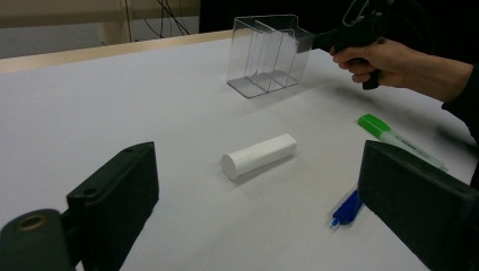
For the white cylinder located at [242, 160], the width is 22 mm.
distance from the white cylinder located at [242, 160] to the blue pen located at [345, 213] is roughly 107 mm
